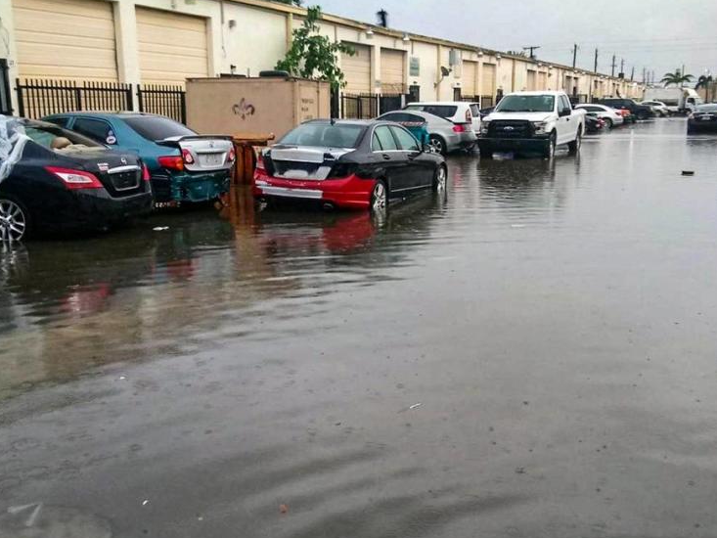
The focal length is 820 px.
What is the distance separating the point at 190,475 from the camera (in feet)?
12.7

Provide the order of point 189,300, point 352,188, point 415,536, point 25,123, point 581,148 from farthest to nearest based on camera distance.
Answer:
point 581,148 > point 352,188 > point 25,123 > point 189,300 > point 415,536

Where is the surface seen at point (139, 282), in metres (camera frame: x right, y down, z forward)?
(-2.16, 0.13, 8.02)

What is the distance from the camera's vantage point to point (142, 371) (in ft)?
17.6

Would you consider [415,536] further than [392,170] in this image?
No

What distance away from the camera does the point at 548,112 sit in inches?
967

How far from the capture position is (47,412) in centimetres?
465

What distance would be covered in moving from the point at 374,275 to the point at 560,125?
58.6 ft

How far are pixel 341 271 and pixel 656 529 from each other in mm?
5381

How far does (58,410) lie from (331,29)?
27213 millimetres

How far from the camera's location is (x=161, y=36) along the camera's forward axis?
2235 centimetres

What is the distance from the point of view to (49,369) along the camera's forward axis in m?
5.40

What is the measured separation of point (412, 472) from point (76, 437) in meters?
1.80

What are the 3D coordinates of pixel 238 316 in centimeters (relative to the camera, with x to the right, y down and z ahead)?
(-99, 39, 672)

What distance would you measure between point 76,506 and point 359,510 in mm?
1253

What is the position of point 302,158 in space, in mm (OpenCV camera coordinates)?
(-847, -1669, 12452)

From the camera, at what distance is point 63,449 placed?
13.6 ft

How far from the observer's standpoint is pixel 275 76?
1900 cm

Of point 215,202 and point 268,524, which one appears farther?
point 215,202

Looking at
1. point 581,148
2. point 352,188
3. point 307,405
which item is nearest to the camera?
point 307,405

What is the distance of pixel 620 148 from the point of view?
2923 cm

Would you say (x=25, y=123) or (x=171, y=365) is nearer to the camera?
(x=171, y=365)

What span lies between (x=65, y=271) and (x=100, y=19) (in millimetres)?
13775
